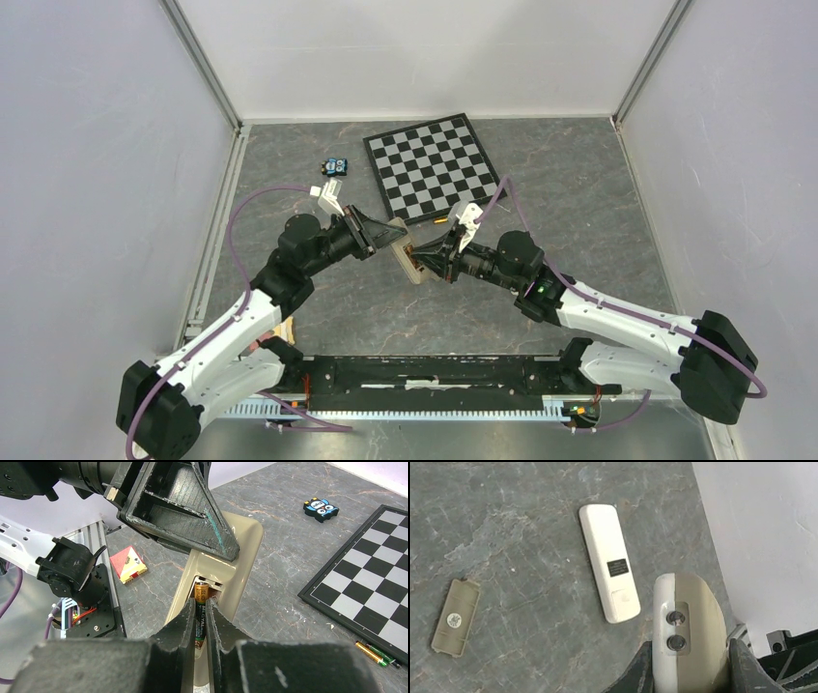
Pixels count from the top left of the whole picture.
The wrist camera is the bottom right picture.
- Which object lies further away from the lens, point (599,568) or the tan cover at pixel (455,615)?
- point (599,568)
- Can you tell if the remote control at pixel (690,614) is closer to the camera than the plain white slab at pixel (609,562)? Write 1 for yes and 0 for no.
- 1
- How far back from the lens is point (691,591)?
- 0.12 m
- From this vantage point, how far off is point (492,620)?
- 0.37 m
